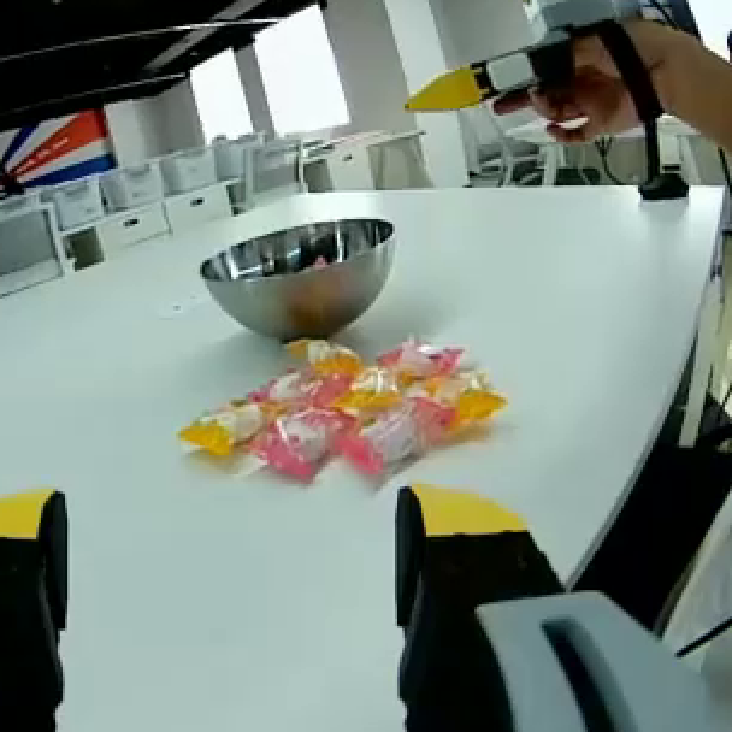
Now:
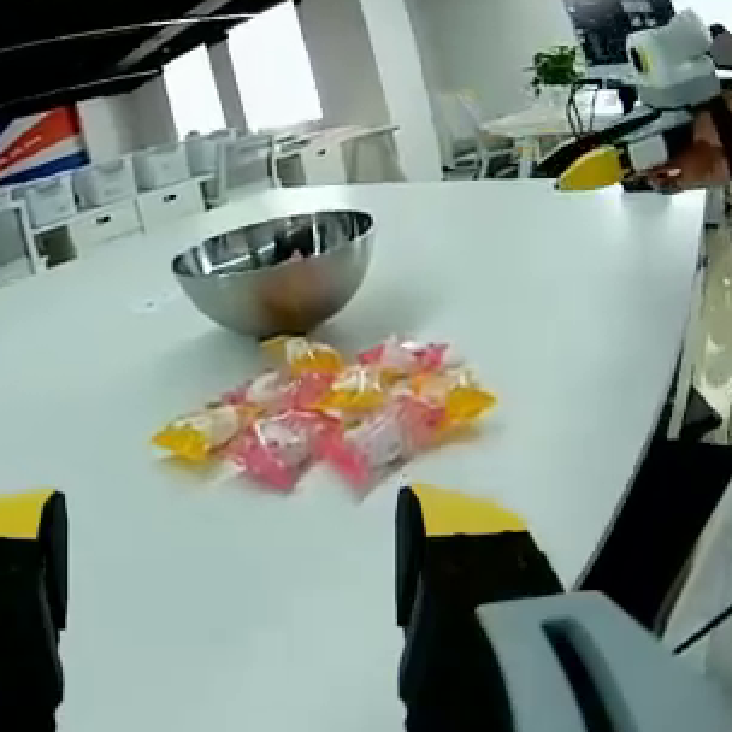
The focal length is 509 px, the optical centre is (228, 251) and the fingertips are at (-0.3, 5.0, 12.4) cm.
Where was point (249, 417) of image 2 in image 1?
[271, 414]
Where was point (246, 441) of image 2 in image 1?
[269, 437]
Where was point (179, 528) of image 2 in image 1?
[202, 518]
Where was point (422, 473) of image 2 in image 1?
[430, 471]
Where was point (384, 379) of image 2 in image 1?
[400, 380]
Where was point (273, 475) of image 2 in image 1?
[294, 469]
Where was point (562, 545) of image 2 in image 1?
[561, 545]
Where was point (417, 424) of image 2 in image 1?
[430, 422]
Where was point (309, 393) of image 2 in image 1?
[329, 393]
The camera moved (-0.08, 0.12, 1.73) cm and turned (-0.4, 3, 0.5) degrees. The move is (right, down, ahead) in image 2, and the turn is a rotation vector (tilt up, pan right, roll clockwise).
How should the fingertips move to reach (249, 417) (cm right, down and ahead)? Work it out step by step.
In image 1: (271, 414)
Lens distortion: small
Without the rotation = (271, 414) rotated by (0.4, -3, -0.5) degrees = (246, 409)
Disparity in y = 409 - 417 = -8 px, too small to triangulate
Depth by eye ~ 32.6 cm
Right of the camera ~ 1.4 cm
Down from the camera ~ 11.1 cm
From the fingertips = (right, down, depth) - fingertips = (1.4, 11.1, 32.6) - (-0.3, 5.0, 12.4) = (1.7, 6.1, 20.2) cm
Is that point where the fingertips would close? no
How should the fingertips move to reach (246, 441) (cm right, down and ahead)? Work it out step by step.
In image 1: (269, 437)
Lens distortion: small
Without the rotation = (269, 437) rotated by (0.4, -3, -0.5) degrees = (244, 432)
Disparity in y = 432 - 441 = -9 px, too small to triangulate
Depth by eye ~ 29.2 cm
Right of the camera ~ 1.1 cm
Down from the camera ~ 11.5 cm
From the fingertips = (right, down, depth) - fingertips = (1.1, 11.5, 29.2) - (-0.3, 5.0, 12.4) = (1.4, 6.5, 16.8) cm
Is that point where the fingertips would close? no
